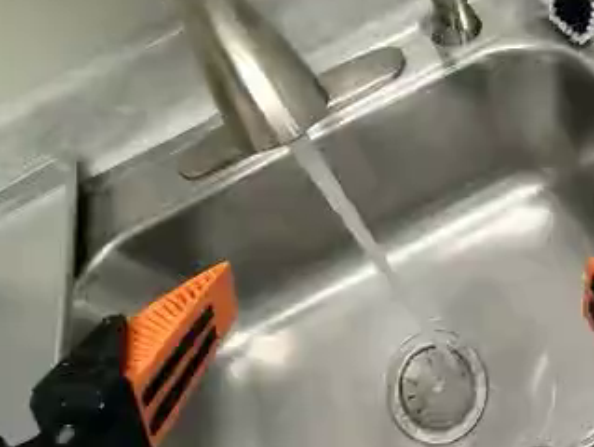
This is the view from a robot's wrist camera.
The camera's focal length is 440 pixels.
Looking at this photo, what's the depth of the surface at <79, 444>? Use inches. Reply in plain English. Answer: The estimated depth of the surface at <79, 444> from the camera is 5in.
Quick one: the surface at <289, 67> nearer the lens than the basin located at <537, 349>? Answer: yep
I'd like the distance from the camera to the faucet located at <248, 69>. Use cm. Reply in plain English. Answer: The faucet located at <248, 69> sits 20cm from the camera.
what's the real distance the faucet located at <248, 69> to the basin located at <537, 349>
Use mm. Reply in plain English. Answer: Measured point to point, the faucet located at <248, 69> and the basin located at <537, 349> are 421mm apart.
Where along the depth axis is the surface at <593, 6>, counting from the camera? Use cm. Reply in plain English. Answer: The surface at <593, 6> sits 31cm from the camera.
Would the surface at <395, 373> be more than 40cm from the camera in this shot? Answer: yep
